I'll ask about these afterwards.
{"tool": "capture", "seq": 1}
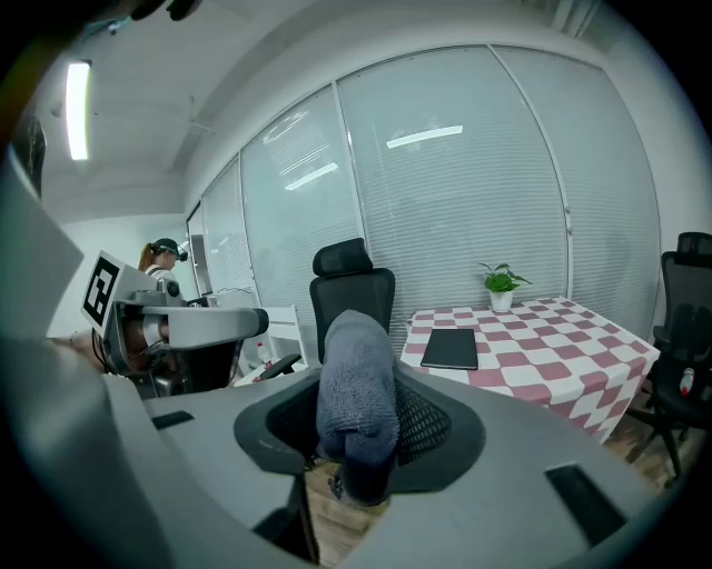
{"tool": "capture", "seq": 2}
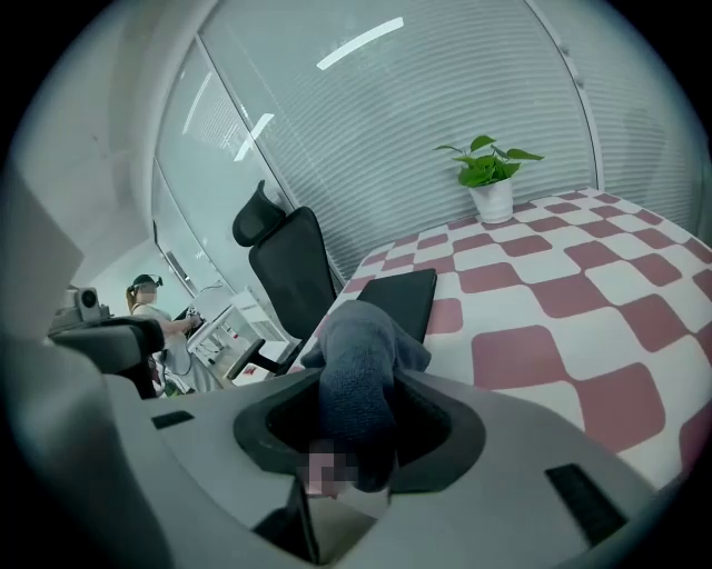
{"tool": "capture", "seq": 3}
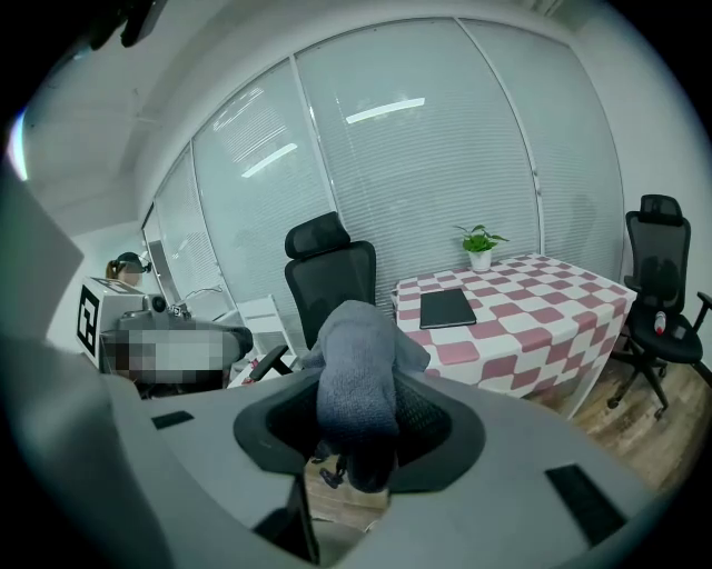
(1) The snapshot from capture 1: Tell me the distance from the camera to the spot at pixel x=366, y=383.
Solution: 7.7 centimetres
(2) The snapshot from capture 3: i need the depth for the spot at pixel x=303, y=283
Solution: 88.2 centimetres
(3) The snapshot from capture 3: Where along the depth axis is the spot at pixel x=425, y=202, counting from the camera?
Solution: 74.5 centimetres
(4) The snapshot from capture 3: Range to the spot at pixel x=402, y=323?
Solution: 48.3 centimetres
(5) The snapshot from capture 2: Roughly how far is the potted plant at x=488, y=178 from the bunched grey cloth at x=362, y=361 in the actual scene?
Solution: 41.5 centimetres
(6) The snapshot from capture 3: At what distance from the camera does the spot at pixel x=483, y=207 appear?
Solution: 67.8 centimetres
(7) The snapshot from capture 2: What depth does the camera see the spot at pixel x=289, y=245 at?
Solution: 59.4 centimetres
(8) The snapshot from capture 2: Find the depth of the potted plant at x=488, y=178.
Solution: 26.0 centimetres
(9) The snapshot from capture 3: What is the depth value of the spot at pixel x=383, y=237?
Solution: 85.0 centimetres
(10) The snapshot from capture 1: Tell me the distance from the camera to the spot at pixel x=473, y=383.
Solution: 30.0 centimetres
